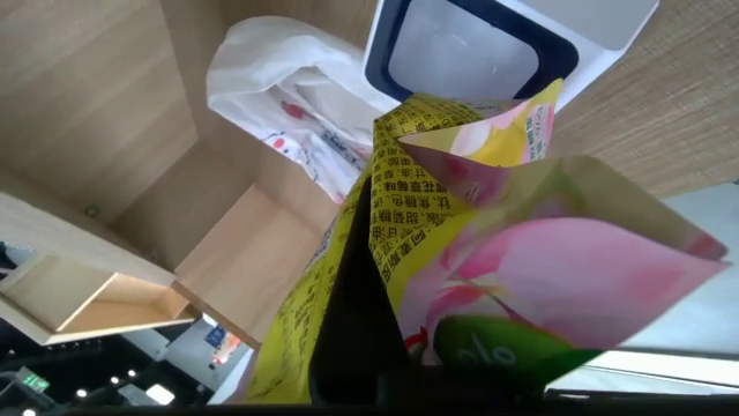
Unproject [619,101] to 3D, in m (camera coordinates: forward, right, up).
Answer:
(0.231, 0.157, 0.065)

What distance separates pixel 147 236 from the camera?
68.4 centimetres

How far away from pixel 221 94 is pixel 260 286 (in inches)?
20.00

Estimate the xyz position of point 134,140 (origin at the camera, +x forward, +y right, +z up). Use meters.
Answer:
(0.569, -0.355, 0.098)

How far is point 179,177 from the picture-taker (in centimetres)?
72.6

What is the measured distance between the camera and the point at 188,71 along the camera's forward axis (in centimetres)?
55.3

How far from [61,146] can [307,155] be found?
0.300 metres

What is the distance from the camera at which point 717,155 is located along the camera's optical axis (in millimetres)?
221

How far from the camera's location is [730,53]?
184mm

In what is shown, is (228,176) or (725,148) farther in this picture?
(228,176)

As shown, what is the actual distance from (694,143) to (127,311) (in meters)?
1.339

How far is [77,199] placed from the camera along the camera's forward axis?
54.6 cm

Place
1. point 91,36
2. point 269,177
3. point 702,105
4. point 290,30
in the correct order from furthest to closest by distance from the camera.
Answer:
point 269,177 > point 91,36 > point 290,30 > point 702,105

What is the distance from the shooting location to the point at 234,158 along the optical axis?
2.508 feet

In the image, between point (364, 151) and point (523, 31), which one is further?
point (364, 151)

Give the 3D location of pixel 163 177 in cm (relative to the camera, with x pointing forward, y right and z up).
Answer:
(71.7, -39.1, 5.3)

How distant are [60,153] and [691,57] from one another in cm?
60.6

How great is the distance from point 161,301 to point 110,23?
138.8cm

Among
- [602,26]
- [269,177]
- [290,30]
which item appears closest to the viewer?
[602,26]

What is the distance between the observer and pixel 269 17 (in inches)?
12.07

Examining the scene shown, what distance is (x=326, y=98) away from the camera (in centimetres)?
38.2

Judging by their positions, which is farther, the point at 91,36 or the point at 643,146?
the point at 91,36

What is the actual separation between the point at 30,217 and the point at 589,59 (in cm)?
33.0
